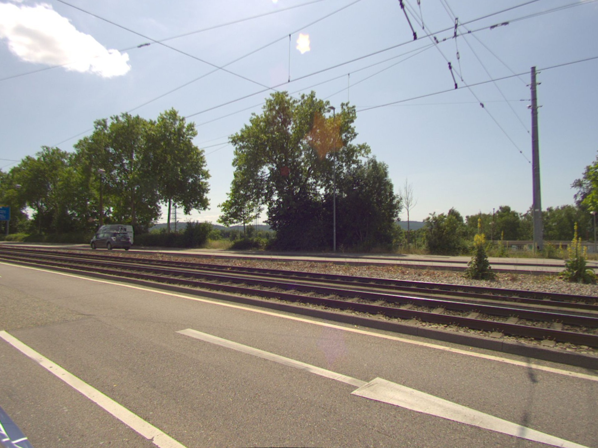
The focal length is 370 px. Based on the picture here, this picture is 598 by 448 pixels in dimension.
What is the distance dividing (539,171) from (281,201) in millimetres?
20724

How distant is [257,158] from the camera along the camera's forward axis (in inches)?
1220

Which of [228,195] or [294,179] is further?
[228,195]

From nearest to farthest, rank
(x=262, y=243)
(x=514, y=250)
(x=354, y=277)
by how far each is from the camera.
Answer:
(x=354, y=277), (x=514, y=250), (x=262, y=243)

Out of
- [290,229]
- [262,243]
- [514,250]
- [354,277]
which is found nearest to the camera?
[354,277]

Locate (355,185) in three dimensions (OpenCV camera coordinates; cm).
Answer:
(459, -305, 3075)

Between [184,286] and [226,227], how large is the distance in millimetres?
28360

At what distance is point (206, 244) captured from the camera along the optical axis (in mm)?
43469

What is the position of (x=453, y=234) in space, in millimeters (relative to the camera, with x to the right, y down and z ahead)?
(11298, 735, 27849)

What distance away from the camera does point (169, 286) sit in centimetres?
1146

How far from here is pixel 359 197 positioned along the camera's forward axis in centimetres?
2923

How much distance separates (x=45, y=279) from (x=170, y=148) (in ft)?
113

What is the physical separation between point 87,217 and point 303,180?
40.4m

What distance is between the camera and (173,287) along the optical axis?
11.2m

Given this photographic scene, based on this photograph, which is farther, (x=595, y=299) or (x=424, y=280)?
(x=424, y=280)

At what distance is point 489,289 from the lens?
1031 centimetres

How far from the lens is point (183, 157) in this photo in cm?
4511

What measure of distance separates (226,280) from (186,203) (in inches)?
1440

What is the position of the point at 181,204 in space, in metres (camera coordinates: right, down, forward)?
(-15.62, -2.50, 49.07)

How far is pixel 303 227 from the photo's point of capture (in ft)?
109

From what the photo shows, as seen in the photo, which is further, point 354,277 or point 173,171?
point 173,171

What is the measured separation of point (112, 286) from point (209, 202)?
38142mm

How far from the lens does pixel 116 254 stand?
2609cm
